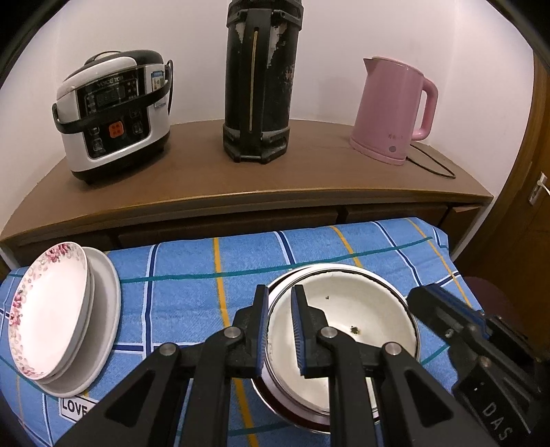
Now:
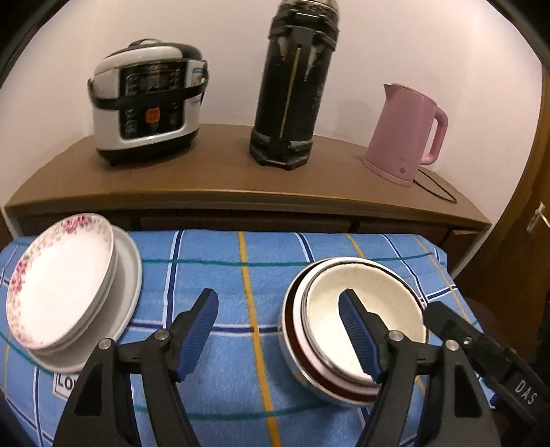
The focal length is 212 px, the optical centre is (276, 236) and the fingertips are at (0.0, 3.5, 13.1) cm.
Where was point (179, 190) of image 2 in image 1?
[150, 203]
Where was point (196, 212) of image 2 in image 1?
[172, 222]
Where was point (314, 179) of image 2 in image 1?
[294, 170]
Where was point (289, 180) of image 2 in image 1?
[265, 174]
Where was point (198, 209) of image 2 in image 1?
[172, 219]
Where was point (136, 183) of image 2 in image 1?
[110, 201]
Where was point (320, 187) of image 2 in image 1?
[300, 179]
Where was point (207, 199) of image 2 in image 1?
[178, 209]
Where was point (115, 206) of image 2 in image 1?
[93, 227]
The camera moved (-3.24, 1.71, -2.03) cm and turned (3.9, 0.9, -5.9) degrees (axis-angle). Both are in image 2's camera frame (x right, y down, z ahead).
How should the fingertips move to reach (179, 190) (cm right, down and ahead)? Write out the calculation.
Same point in image 1: (150, 203)
Lens distortion: too large to triangulate
Depth ≈ 24.1 cm
Right of the camera ≈ -12.2 cm
Down from the camera ≈ -5.8 cm
From the fingertips = (right, down, depth) - fingertips = (-12.2, -5.8, 24.1) - (0.0, 3.5, 13.1) = (-12.2, -9.3, 11.0) cm
Would the fingertips close on that exact spot? no
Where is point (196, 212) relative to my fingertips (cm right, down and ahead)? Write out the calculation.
Same point in image 1: (172, 222)
Lens distortion: too large to triangulate
Depth ≈ 26.8 cm
Right of the camera ≈ -10.7 cm
Down from the camera ≈ -3.2 cm
From the fingertips = (right, down, depth) - fingertips = (-10.7, -3.2, 26.8) - (0.0, 3.5, 13.1) = (-10.7, -6.7, 13.7) cm
Would the fingertips close on that exact spot? no
